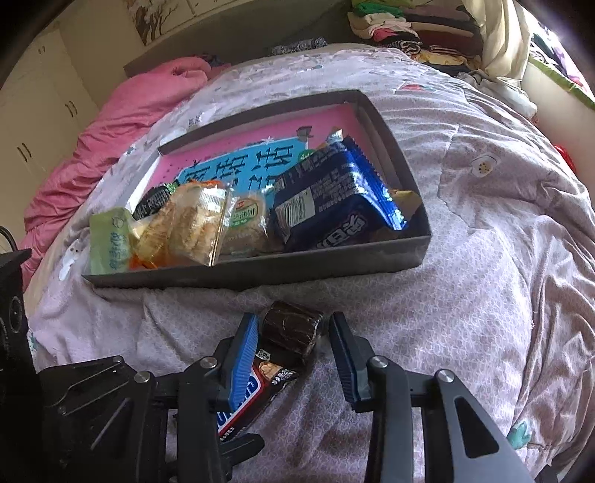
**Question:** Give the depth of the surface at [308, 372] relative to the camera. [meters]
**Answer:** approximately 0.11 meters

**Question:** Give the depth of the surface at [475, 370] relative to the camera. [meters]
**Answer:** approximately 0.08 meters

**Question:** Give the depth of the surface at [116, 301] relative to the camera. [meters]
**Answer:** approximately 0.16 meters

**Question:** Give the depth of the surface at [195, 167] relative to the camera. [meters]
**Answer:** approximately 0.25 meters

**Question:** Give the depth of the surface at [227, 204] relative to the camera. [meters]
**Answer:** approximately 0.12 meters

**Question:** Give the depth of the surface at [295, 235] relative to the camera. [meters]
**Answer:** approximately 0.11 meters

